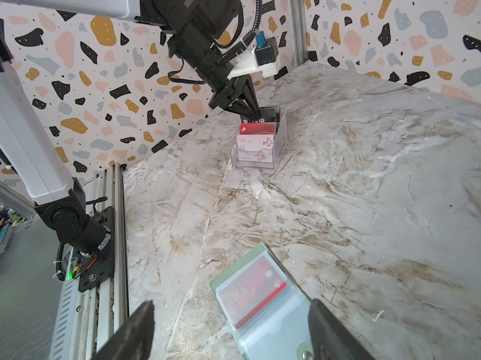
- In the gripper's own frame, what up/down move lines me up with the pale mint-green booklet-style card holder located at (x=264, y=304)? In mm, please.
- Down 166 millimetres
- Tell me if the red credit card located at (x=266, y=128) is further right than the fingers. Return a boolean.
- True
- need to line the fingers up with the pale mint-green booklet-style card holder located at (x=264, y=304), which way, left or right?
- Right
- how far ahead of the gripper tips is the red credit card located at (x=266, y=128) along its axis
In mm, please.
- 401 millimetres
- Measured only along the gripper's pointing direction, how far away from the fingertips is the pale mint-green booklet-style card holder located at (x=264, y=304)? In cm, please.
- 12.5 centimetres
